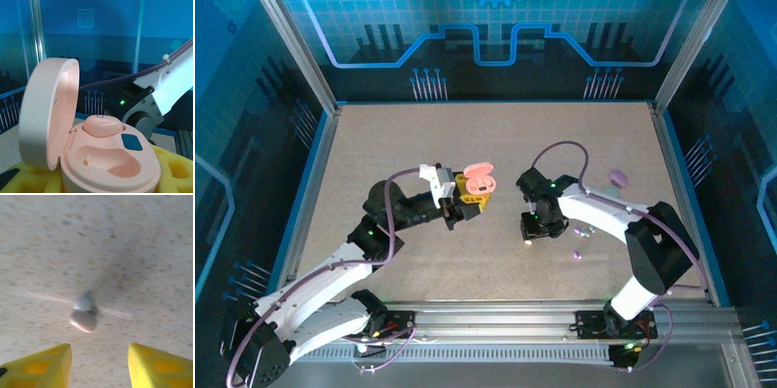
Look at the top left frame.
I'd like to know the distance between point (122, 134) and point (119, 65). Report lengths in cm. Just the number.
66.4
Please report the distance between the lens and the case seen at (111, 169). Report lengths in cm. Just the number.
6.2
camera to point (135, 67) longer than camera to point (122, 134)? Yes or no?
yes
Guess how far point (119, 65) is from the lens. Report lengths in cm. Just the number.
71.5
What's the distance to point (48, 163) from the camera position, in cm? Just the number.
5.2
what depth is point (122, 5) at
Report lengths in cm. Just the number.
62.9
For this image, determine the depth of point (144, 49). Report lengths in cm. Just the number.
65.2
